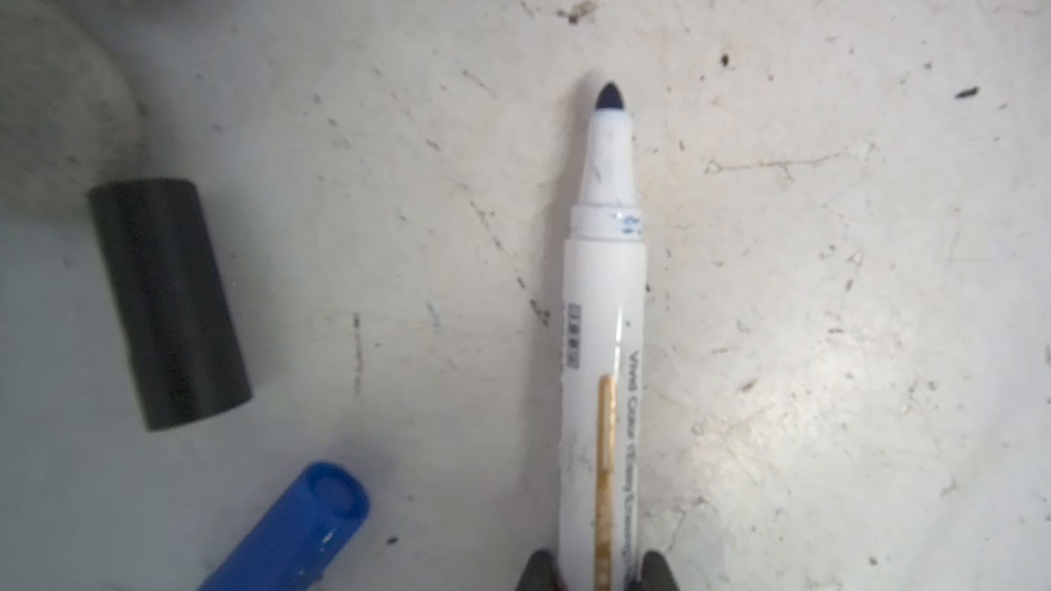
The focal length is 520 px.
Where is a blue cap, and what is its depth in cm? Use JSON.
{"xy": [265, 577], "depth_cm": 8.1}
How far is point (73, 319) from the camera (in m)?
0.085
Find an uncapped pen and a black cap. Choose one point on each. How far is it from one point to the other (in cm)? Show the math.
Uncapped pen: pixel (604, 327), depth ≈ 8.1 cm
Black cap: pixel (169, 303), depth ≈ 7.6 cm
Gap across the image ≈ 6.3 cm
Depth gap = 8.1 - 7.6 = 0.5 cm
Distance = √(gap across the image² + depth gap²) = √(6.3² + 0.5²) = 6.3 cm
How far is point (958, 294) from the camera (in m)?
0.100
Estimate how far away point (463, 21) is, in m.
0.086
